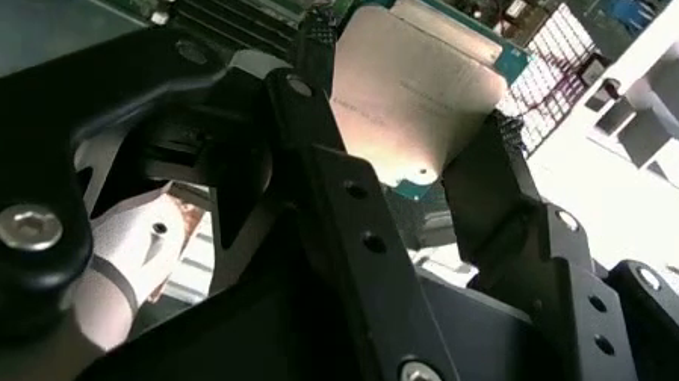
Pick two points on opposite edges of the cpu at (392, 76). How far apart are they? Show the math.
Actual size ≈ 4.1 cm
Opposite edges: (338, 38), (473, 132)
Apparent size = sqrt((473 - 338)^2 + (132 - 38)^2) = 165 px
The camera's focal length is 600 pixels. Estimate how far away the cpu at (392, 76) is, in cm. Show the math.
Depth = focal length * actual size / apparent size = 600 * 4.1 / 165 = 14.9 cm
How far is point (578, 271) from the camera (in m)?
0.099
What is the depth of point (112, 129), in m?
0.085
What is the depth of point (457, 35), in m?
0.139
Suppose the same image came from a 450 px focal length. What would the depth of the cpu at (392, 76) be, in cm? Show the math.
Depth = focal length * actual size / apparent size = 450 * 4.1 / 165 = 11.2 cm
